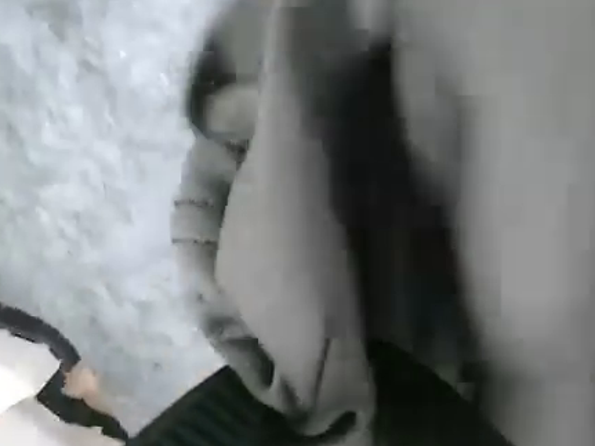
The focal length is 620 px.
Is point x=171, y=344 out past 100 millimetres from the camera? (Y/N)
Y.
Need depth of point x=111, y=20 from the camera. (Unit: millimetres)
135
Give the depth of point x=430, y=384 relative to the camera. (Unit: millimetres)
114
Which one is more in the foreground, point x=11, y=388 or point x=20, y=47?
point x=20, y=47
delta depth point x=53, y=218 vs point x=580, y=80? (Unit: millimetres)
89
